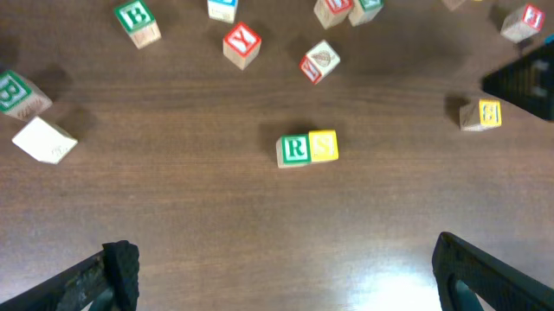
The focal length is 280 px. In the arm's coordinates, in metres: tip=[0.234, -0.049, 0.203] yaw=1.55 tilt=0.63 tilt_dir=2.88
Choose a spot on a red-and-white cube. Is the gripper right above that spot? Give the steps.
Red-and-white cube: pixel (243, 40)
Spot straight below the gripper: (242, 217)
Error right in the picture ≈ -0.005 m
Error up in the picture ≈ 0.188 m
Picture right, in the arm's axes = (cos(yaw), sin(yaw)) = (cos(1.55), sin(1.55)) = (0.021, 1.000)
Picture up, in the arm's axes = (-sin(yaw), cos(yaw)) = (-1.000, 0.021)
Move = error right × picture right + error up × picture up = -0.005 × (0.021, 1.000) + 0.188 × (-1.000, 0.021) = (-0.188, -0.001) m
New position = tip + move = (0.234, -0.049) + (-0.188, -0.001) = (0.046, -0.050) m
Length of the move = √((-0.188)² + (-0.001)²) = 0.188 m
Lined up (within 0.02 m)? 0.188 ≥ 0.02, so no
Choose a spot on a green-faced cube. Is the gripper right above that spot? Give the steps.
Green-faced cube: pixel (133, 14)
Spot straight below the gripper: (242, 217)
Error right in the picture ≈ -0.117 m
Error up in the picture ≈ 0.205 m
Picture right, in the arm's axes = (cos(yaw), sin(yaw)) = (cos(1.55), sin(1.55)) = (0.021, 1.000)
Picture up, in the arm's axes = (-sin(yaw), cos(yaw)) = (-1.000, 0.021)
Move = error right × picture right + error up × picture up = -0.117 × (0.021, 1.000) + 0.205 × (-1.000, 0.021) = (-0.207, -0.113) m
New position = tip + move = (0.234, -0.049) + (-0.207, -0.113) = (0.027, -0.162) m
Length of the move = √((-0.207)² + (-0.113)²) = 0.236 m
Lined up (within 0.02 m)? 0.236 ≥ 0.02, so no
